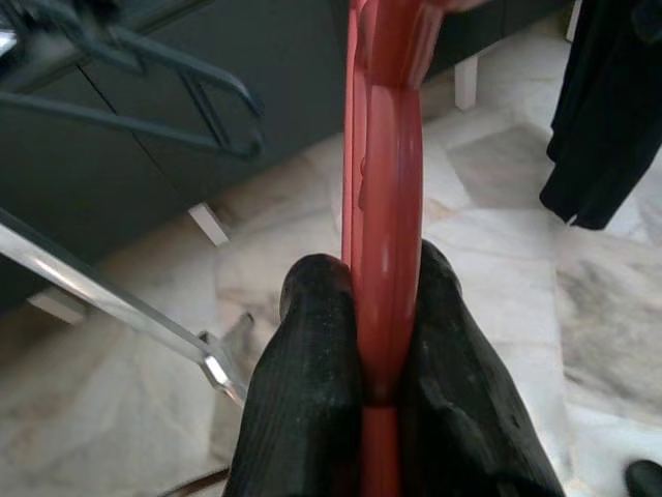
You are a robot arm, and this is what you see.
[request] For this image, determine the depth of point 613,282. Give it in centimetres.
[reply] 81.0
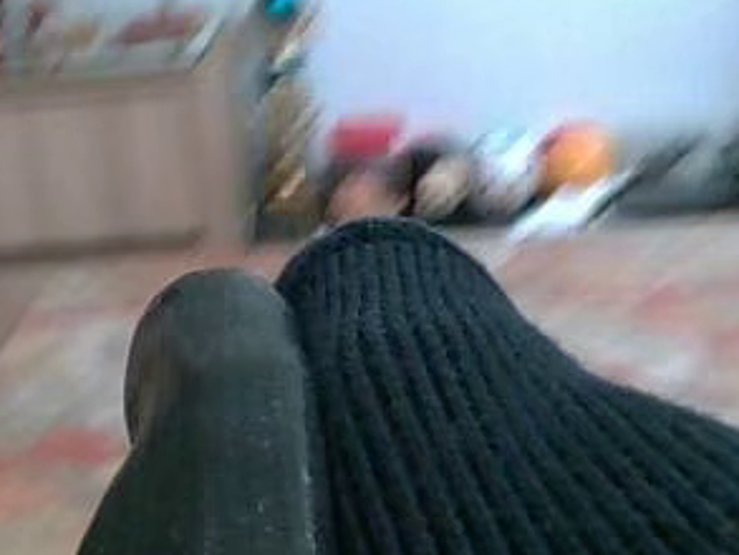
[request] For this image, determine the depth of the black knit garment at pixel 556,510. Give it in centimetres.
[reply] 6.3
